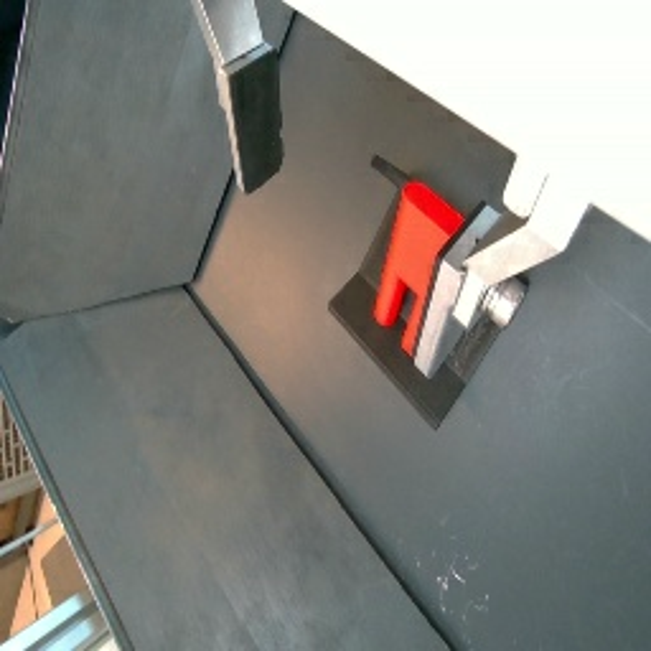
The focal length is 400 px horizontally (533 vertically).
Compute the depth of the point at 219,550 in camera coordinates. ~37.3 centimeters
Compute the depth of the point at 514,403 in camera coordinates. ~31.1 centimeters
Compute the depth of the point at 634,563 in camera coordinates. ~27.9 centimeters
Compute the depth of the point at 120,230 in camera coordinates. ~44.4 centimeters
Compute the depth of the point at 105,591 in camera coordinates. ~36.8 centimeters
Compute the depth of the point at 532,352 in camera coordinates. ~30.2 centimeters
